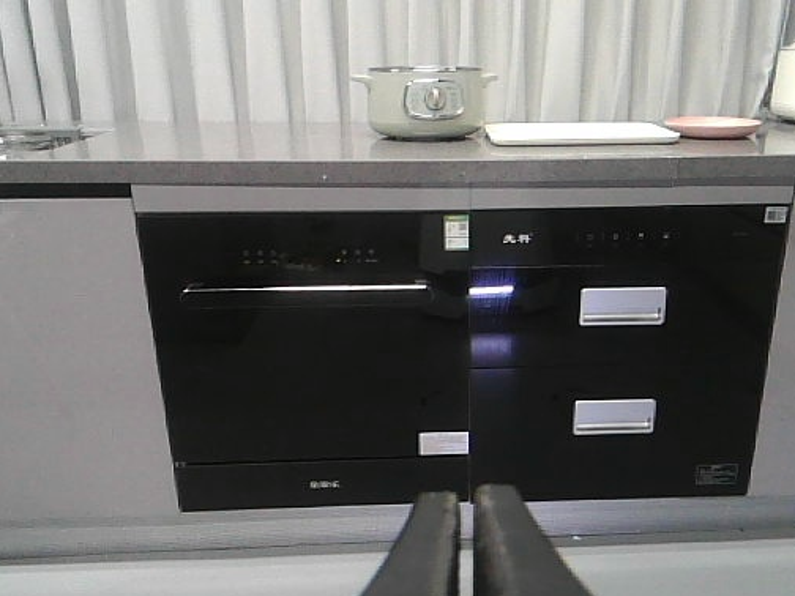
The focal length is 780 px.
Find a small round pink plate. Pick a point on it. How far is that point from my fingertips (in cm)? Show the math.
Where the fingertips would meet: at (461, 539), depth ≈ 12.0 cm
Small round pink plate: at (704, 126), depth ≈ 159.1 cm
Ahead = object depth - fingertip depth = 159.1 - 12.0 = 147.1 cm
Right of the fingertips ≈ 49.6 cm
Down from the fingertips ≈ -47.1 cm
Straight-line distance = √(ahead² + right² + down²) = √(147.1² + 49.6² + (-47.1)²) = 162.2 cm
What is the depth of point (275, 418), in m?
1.532
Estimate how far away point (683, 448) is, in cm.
161.6
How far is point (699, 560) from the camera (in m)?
1.625
